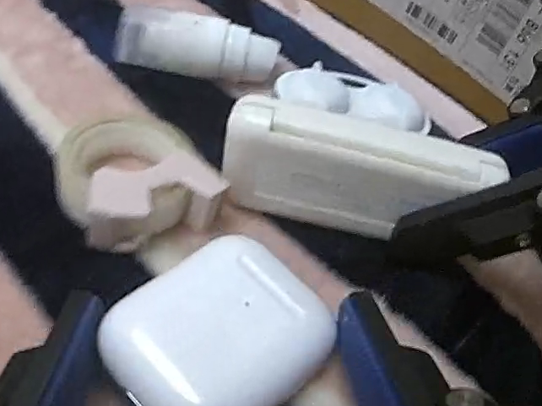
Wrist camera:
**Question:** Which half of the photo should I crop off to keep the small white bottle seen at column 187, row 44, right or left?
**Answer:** right

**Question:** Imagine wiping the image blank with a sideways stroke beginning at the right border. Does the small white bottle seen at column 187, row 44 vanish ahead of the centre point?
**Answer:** no

